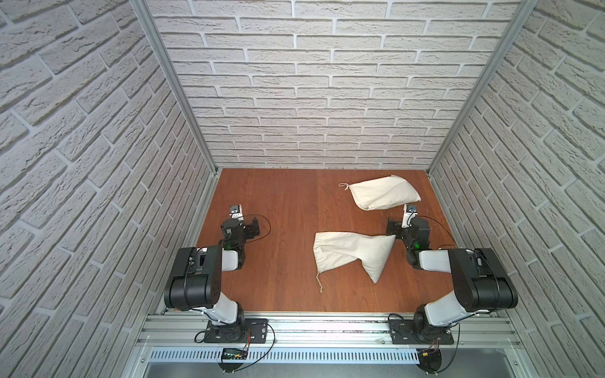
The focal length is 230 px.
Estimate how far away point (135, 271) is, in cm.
71.8
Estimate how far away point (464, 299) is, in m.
0.479
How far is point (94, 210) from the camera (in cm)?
57.1
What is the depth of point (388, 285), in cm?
85.8
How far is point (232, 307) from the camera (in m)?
0.640
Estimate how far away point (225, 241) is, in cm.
73.9
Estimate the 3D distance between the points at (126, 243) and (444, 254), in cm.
89.6
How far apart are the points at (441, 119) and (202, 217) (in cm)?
118.0
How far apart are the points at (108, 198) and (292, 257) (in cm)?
61.5
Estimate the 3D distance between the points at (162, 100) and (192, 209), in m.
0.477
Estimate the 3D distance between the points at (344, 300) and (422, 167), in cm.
84.2
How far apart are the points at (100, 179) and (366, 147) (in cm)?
102.3
